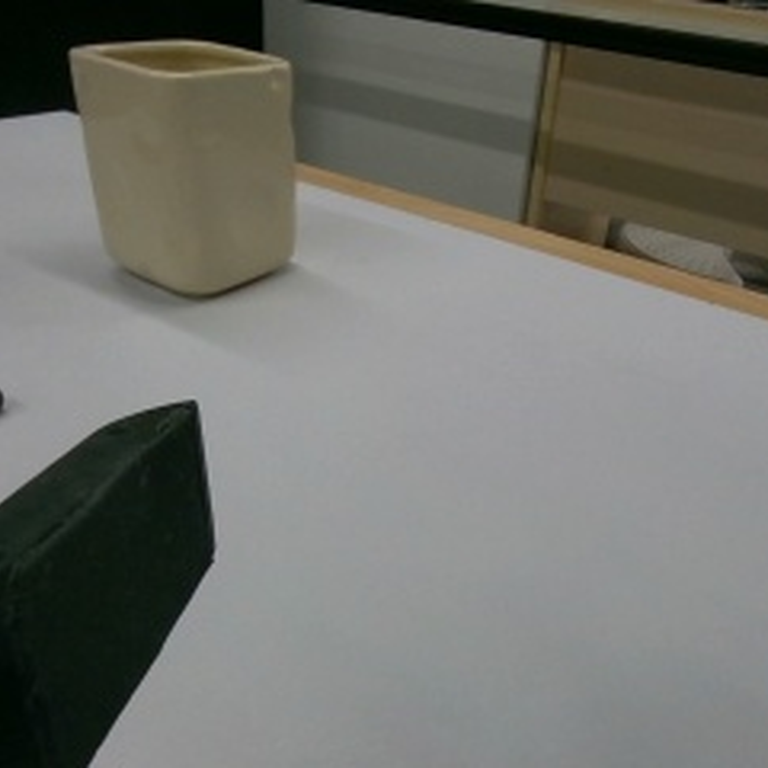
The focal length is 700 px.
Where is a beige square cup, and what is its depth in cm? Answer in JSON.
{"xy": [184, 100], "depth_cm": 29.2}
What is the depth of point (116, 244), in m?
0.352
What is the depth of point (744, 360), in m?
0.353
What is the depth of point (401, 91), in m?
1.608
